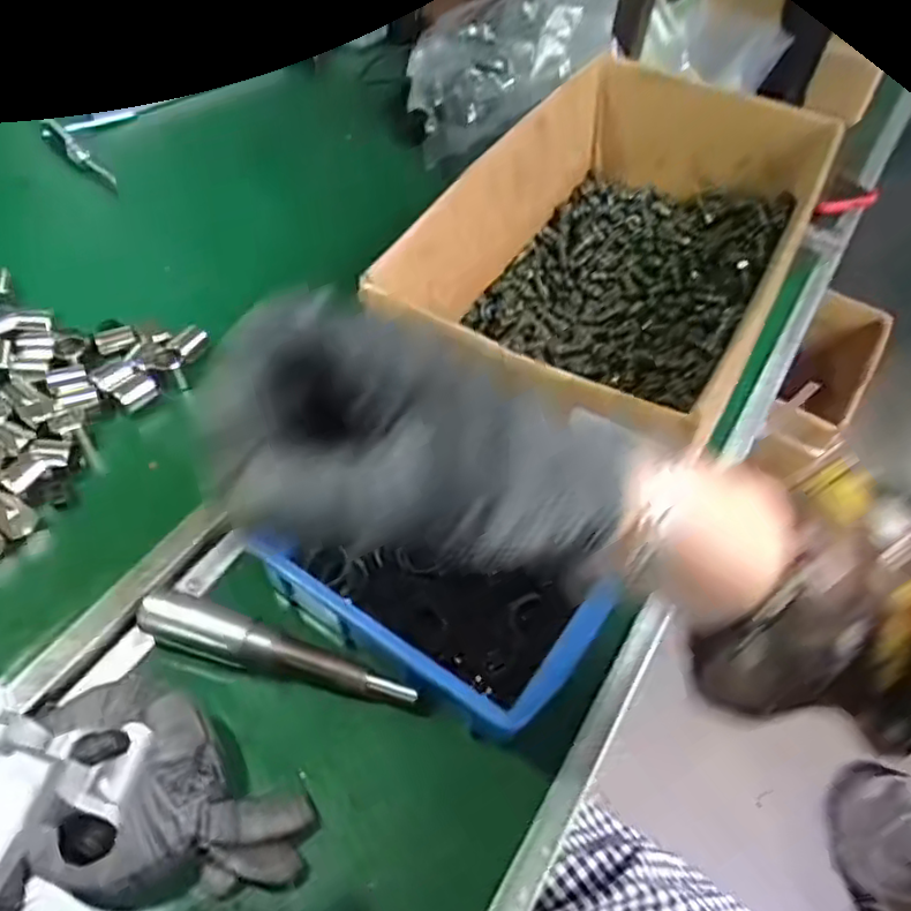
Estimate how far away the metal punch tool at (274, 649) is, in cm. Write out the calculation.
Opposite edges: (140, 607), (416, 702)
Actual size across the line of sight ≈ 17.3 cm
Size in the image = √((416 - 140)² + (702 - 607)²) = 292 px
Focal length ≈ 730 px
Distance = focal length · actual size / size in the image = 730 · 17.3 / 292 = 43.2 cm
